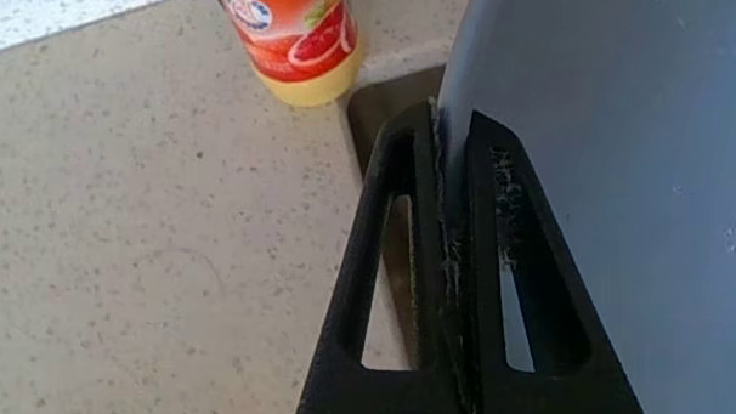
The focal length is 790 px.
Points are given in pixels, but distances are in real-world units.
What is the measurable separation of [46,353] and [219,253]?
86 millimetres

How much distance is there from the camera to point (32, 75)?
1.425 feet

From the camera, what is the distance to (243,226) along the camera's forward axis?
0.362 meters

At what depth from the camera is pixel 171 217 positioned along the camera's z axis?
371 millimetres

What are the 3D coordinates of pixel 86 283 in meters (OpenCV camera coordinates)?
(-0.129, 0.035, 0.361)

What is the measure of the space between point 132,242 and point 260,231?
0.062 m

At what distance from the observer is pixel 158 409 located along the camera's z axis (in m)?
0.327

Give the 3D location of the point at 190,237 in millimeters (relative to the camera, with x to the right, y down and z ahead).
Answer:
(-82, 14, 365)

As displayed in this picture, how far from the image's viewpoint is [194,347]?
0.337 m

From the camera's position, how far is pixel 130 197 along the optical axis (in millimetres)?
382

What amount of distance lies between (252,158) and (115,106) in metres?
0.088

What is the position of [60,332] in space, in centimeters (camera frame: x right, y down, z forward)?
(-13.7, 5.5, 35.2)

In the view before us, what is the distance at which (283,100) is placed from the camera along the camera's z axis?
0.385m

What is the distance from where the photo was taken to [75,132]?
408mm

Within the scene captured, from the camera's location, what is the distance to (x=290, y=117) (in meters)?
0.388
